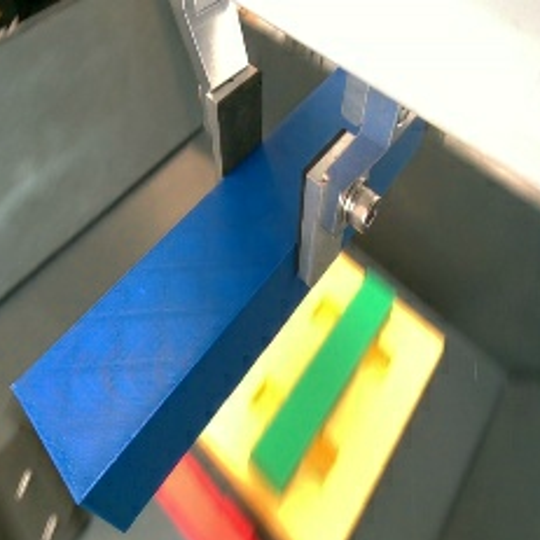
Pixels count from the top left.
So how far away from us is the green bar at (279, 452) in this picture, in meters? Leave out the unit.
0.325
